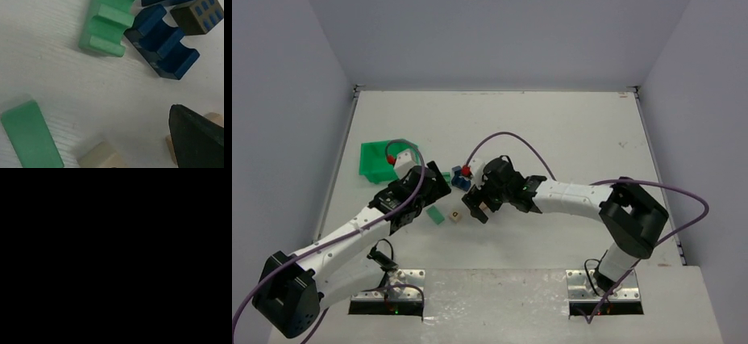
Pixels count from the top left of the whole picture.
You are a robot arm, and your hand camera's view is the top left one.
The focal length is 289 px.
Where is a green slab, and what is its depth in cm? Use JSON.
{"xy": [30, 140], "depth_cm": 22.2}
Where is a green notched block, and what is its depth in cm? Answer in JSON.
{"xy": [109, 13], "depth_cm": 21.9}
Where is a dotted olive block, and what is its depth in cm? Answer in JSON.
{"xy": [200, 13], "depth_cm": 24.6}
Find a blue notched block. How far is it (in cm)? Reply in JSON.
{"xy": [163, 41], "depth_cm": 23.9}
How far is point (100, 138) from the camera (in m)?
0.257
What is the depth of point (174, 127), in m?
0.143
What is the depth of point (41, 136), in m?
0.225
